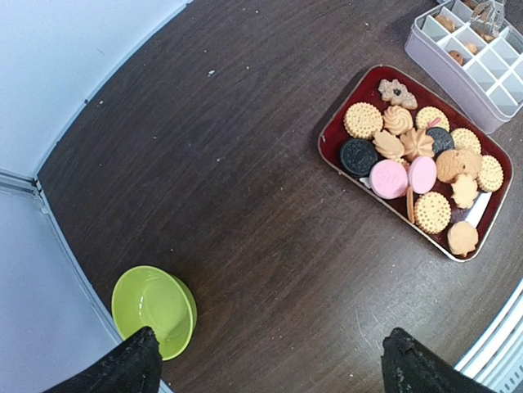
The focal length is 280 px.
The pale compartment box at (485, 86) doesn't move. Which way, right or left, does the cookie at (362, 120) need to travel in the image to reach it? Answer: right
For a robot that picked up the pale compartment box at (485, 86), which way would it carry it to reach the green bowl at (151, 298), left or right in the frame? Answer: left
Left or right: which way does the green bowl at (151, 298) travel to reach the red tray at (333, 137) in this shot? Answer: right
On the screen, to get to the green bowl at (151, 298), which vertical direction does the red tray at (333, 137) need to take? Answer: down
